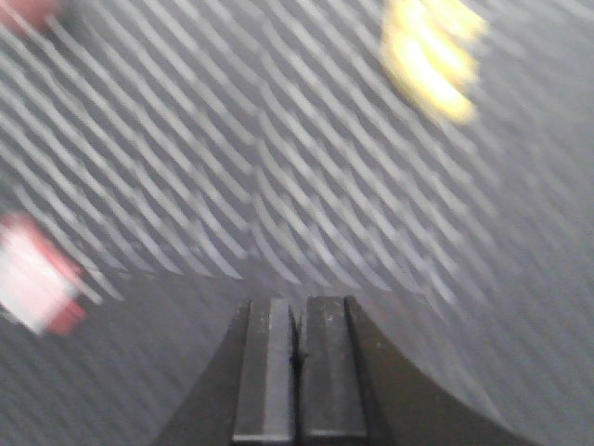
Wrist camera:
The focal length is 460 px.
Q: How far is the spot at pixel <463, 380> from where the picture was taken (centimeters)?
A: 26.3 centimeters.
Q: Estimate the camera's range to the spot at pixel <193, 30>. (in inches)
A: 9.1 inches.
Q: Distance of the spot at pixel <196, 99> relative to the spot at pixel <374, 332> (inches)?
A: 7.0 inches.
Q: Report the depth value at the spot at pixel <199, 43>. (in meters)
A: 0.231 meters.
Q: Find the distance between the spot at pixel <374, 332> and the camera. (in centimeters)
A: 9.4 centimeters.
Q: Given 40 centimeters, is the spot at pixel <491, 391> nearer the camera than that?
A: Yes.
